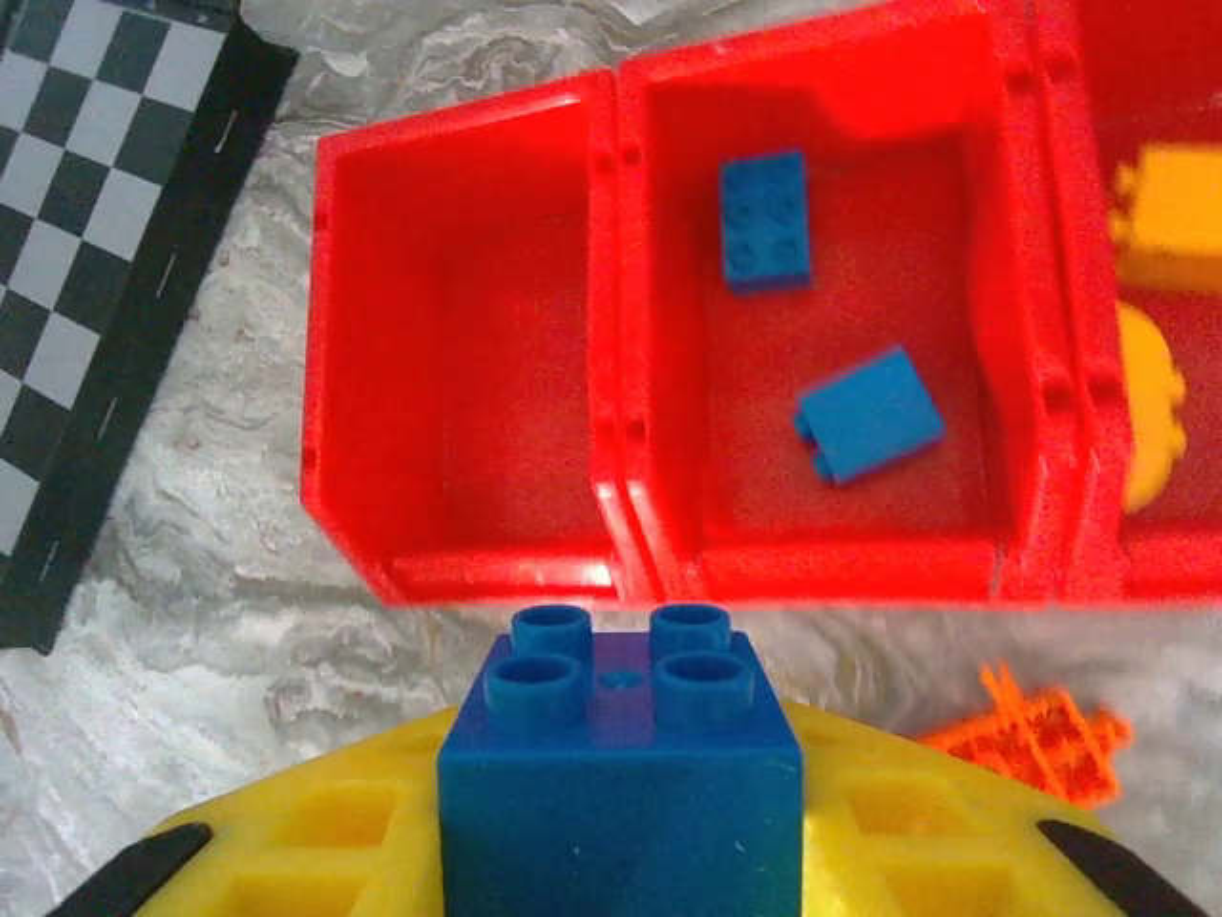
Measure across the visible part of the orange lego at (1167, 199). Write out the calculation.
Real size: about 4.6 cm
Edges: (1167, 144), (1167, 289)
Apparent size = 289 - 144 = 145 px
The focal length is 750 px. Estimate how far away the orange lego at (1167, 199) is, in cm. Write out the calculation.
Depth = focal length * real size / apparent size = 750 * 4.6 / 145 = 23.8 cm
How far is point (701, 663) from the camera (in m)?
0.074
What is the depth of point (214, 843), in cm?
6.0
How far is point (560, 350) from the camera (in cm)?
32.1
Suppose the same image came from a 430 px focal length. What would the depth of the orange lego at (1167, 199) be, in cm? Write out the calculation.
Depth = focal length * real size / apparent size = 430 * 4.6 / 145 = 13.6 cm
